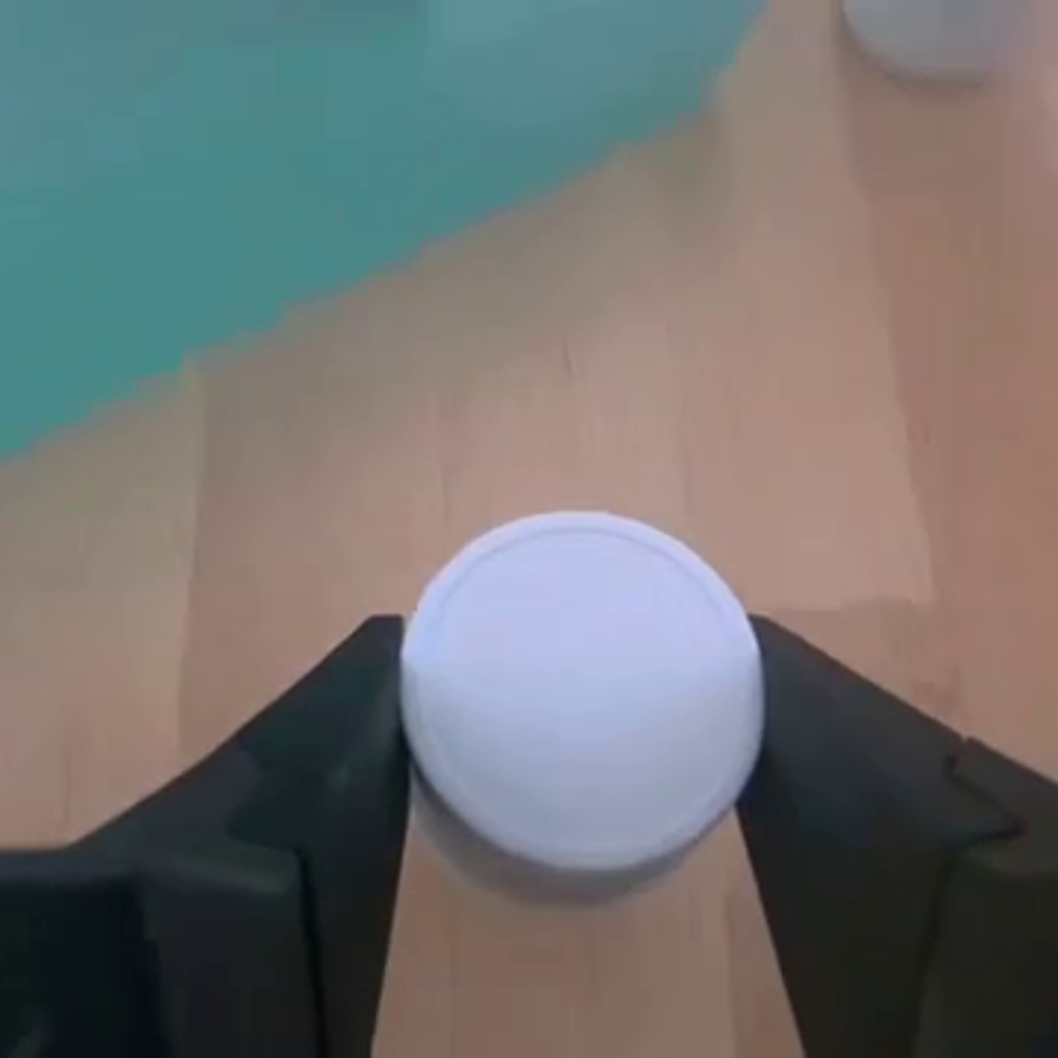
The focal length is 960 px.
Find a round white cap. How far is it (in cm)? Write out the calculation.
Pixel: (577, 665)
Edge pixels: (583, 515), (583, 871)
Apparent span = 871 - 515 = 356 px
True span: about 3.5 cm
Depth = focal length * true span / apparent span = 960 * 3.5 / 356 = 9.4 cm
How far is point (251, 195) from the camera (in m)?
0.15
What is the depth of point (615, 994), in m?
0.15
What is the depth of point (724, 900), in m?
0.16
